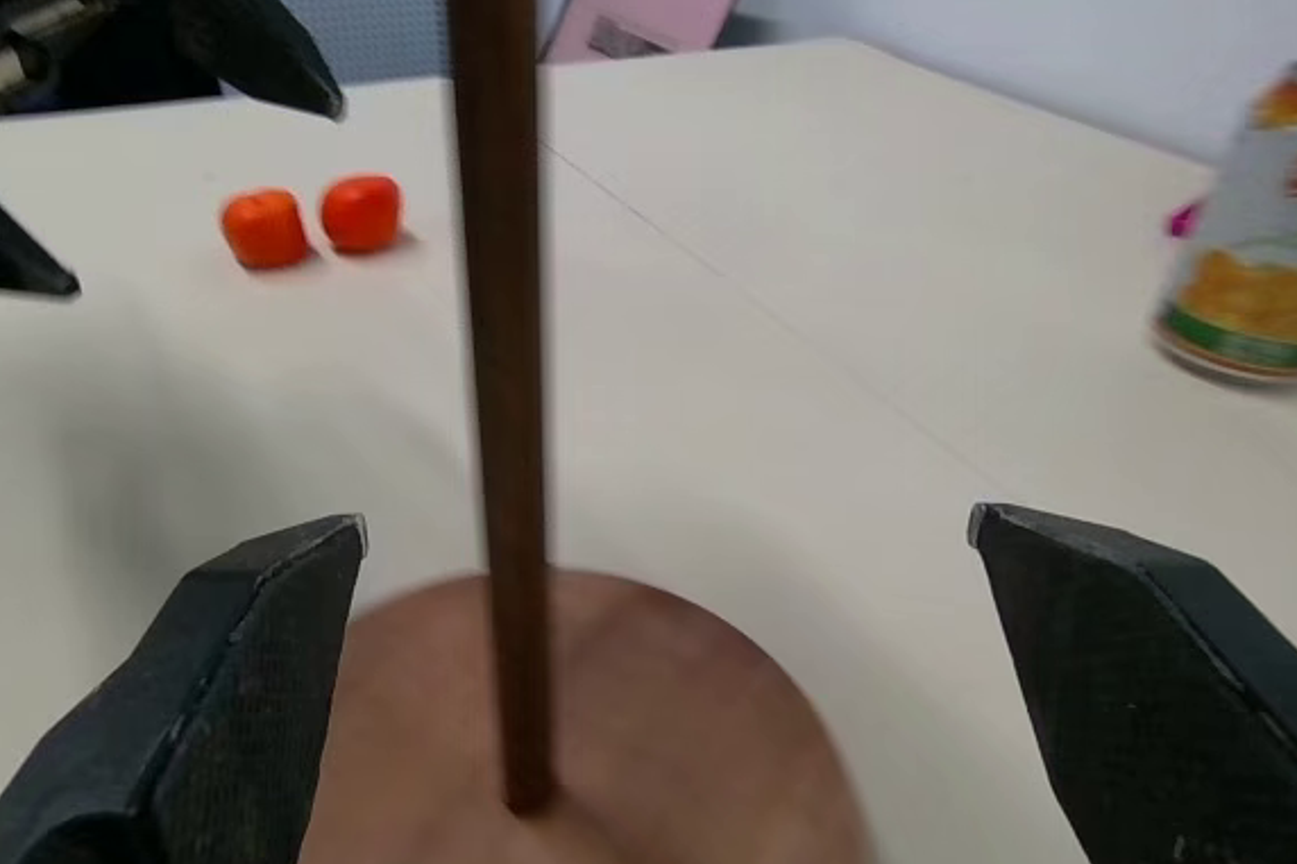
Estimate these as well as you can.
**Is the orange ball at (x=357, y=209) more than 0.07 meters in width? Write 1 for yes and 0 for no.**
0

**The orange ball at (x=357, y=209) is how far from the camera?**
~0.435 meters

